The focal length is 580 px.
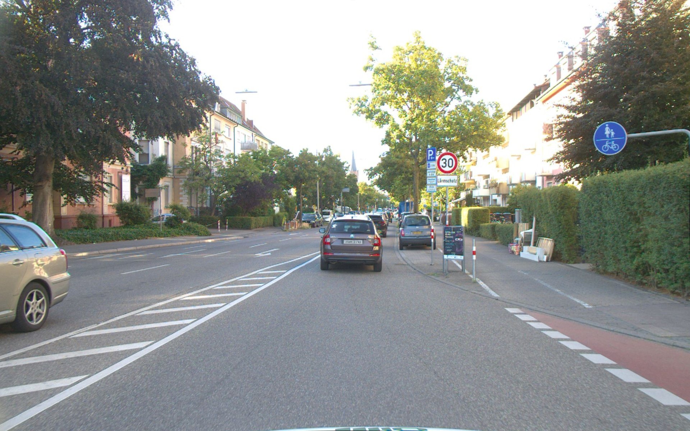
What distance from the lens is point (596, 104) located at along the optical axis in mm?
21271

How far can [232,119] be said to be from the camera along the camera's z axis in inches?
2997

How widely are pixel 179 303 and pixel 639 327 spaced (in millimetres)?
7333

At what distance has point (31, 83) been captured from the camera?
76.8ft

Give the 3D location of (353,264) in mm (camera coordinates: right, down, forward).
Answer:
(68, 1318, 15333)

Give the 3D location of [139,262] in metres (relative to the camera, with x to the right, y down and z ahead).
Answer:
(-7.20, 1.63, 19.81)

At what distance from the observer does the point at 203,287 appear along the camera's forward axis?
40.0ft

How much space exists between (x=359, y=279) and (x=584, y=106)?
46.3 ft

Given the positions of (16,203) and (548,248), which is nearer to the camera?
(548,248)

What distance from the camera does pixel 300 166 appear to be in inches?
2439

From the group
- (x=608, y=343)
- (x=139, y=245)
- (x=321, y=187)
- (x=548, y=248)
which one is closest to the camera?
(x=608, y=343)

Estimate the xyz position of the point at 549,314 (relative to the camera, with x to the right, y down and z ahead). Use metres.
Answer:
(3.27, 1.60, 9.53)

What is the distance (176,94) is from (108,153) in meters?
3.95

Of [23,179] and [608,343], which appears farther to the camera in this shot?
[23,179]

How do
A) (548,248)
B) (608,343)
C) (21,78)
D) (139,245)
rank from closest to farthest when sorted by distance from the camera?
(608,343), (548,248), (21,78), (139,245)

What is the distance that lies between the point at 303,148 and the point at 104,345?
5359 cm

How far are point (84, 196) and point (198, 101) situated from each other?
760cm

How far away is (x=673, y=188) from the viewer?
10.6 meters

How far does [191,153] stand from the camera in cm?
5499

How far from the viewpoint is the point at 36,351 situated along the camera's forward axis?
21.1 feet

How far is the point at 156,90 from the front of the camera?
24.8m

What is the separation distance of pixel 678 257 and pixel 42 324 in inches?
417

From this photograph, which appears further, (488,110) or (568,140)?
(488,110)
